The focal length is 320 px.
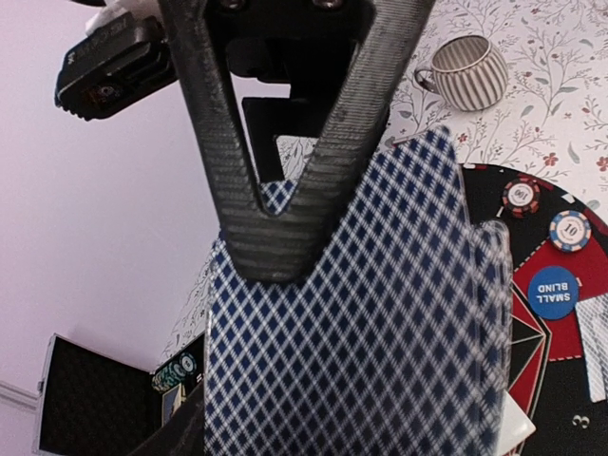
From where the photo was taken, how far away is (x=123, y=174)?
0.541m

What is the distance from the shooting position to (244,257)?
66 millimetres

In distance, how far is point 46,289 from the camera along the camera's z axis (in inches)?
17.97

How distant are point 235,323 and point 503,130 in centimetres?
39.2

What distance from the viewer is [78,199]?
1.606ft

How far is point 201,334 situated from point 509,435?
44.0 cm

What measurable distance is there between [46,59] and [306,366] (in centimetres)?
66.7

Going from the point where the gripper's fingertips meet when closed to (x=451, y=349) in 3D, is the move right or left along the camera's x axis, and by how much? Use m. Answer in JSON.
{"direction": "right", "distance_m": 0.024}

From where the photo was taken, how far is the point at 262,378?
2.44 inches

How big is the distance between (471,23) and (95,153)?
73.1cm

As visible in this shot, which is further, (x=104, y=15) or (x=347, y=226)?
(x=104, y=15)

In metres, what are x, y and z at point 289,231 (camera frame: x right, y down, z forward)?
(-0.002, 0.001, 0.065)

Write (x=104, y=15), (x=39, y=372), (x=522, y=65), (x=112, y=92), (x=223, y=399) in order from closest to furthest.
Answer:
(x=223, y=399) → (x=104, y=15) → (x=112, y=92) → (x=522, y=65) → (x=39, y=372)

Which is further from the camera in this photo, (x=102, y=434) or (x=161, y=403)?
(x=161, y=403)

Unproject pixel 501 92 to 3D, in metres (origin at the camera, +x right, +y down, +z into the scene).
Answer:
(0.252, -0.166, 0.332)

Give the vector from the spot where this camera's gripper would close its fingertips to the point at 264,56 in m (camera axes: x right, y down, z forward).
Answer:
(-0.014, -0.115, 0.018)

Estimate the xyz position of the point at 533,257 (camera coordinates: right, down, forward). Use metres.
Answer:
(0.215, 0.031, 0.246)

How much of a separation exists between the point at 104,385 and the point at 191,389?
0.159 m

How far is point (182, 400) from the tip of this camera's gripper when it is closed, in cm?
46.4

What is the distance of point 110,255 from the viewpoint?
53.7cm

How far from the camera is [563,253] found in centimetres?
22.4

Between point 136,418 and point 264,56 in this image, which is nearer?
point 264,56

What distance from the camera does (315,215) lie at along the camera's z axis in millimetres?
64

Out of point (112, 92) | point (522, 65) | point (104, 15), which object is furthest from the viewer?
point (522, 65)

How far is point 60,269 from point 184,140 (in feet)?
1.154

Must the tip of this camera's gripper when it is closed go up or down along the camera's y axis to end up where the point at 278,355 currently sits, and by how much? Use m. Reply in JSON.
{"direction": "up", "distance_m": 0.025}

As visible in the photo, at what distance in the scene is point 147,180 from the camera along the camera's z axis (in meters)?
0.572
